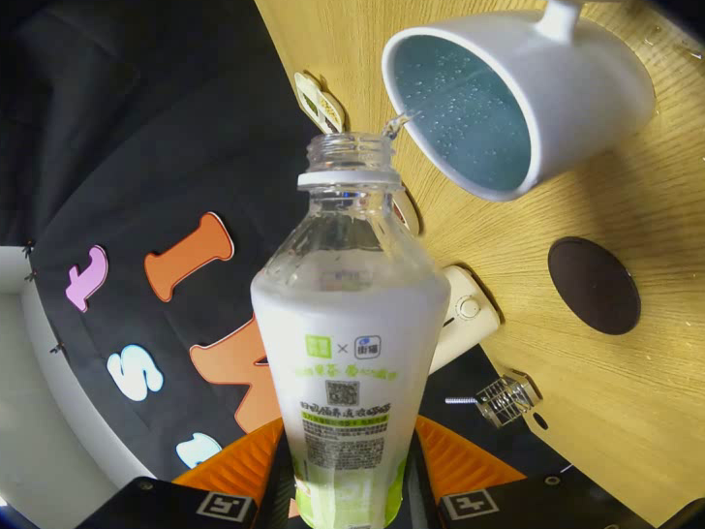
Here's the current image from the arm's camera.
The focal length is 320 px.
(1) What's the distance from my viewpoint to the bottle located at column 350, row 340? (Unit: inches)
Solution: 2.9 in
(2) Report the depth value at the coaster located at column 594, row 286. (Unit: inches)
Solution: 8.6 in
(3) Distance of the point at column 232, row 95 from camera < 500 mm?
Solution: no
